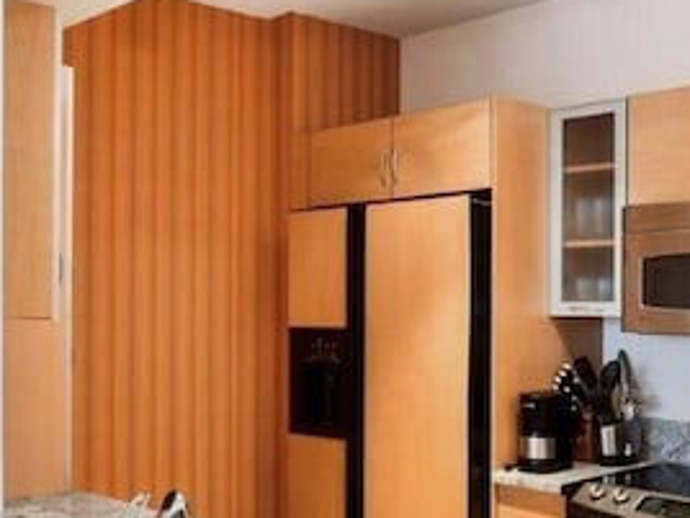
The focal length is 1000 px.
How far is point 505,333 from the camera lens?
10.9 ft

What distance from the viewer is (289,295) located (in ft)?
13.0

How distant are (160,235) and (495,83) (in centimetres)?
144

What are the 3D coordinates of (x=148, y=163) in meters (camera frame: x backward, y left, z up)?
(-3.72, 0.71, 0.34)

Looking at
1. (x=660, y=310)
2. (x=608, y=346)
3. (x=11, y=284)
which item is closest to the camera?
(x=11, y=284)

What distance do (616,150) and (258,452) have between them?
182 centimetres

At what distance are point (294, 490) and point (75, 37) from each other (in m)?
1.84

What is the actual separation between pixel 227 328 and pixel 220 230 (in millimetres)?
379

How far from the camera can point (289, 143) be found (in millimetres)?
4047

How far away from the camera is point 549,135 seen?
3505 mm

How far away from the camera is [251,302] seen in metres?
4.01

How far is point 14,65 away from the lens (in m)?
2.37

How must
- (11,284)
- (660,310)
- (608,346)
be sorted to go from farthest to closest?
(608,346)
(660,310)
(11,284)

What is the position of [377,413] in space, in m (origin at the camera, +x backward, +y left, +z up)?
(-3.61, -0.12, -0.56)

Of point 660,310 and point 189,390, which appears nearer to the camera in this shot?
point 660,310

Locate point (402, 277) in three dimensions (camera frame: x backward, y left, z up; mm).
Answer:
(-3546, -209, -65)

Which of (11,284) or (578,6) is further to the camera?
(578,6)

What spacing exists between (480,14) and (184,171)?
133 centimetres

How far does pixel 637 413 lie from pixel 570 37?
1.42m

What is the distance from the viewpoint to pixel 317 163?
3960mm

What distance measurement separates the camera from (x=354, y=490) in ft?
12.0

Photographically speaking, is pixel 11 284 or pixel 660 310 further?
pixel 660 310

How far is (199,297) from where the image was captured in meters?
3.84
